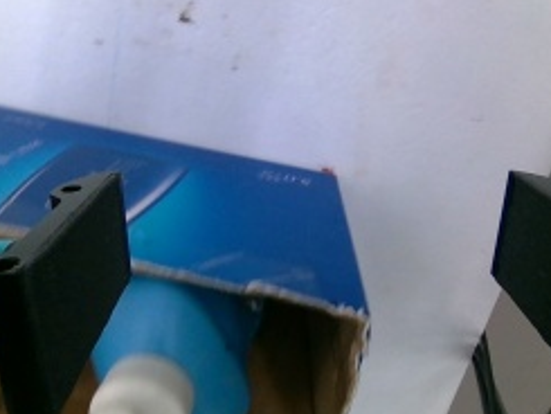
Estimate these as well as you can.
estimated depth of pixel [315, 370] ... 277mm
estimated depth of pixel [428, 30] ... 301mm
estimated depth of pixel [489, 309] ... 374mm
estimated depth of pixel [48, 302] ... 73mm
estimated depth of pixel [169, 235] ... 202mm
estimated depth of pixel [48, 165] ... 240mm
